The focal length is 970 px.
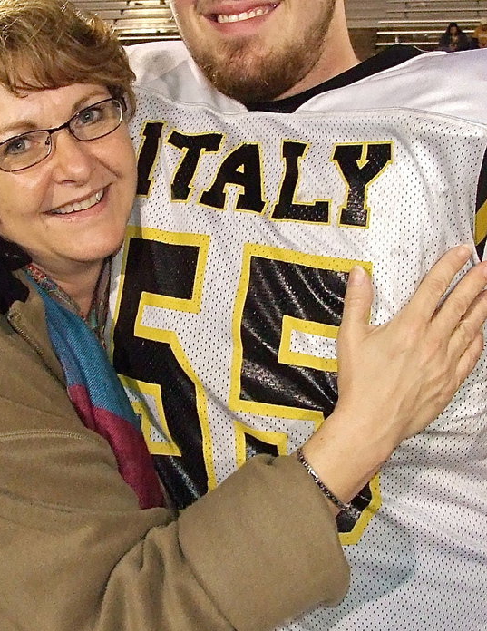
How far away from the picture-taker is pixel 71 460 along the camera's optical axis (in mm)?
1183

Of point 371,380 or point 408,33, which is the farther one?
point 408,33

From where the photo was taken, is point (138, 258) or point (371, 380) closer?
point (371, 380)

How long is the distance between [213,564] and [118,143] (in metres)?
0.67

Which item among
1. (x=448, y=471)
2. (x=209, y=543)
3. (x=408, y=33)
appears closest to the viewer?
(x=209, y=543)

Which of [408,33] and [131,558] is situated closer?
[131,558]

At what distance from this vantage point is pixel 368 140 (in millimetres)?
1308

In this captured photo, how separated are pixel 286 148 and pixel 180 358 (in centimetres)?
34

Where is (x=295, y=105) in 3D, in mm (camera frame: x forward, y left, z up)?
(1386, -74, 302)

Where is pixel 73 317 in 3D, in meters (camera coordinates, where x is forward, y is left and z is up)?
(1.41, 0.25, 0.00)

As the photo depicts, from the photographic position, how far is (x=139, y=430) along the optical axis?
4.54ft

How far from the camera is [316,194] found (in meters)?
1.31

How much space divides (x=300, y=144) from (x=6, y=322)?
47 cm

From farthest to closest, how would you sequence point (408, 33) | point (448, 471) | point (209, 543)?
point (408, 33)
point (448, 471)
point (209, 543)

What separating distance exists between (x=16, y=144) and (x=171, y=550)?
659 mm

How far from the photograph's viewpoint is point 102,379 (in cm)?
136

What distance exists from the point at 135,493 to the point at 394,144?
58cm

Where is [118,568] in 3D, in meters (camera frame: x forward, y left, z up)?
(1.12, 0.14, -0.29)

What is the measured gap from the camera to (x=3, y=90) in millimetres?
1415

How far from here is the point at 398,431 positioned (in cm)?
122

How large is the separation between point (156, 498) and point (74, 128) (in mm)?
564

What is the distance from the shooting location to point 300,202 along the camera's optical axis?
51.8 inches

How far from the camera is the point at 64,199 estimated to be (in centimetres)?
144
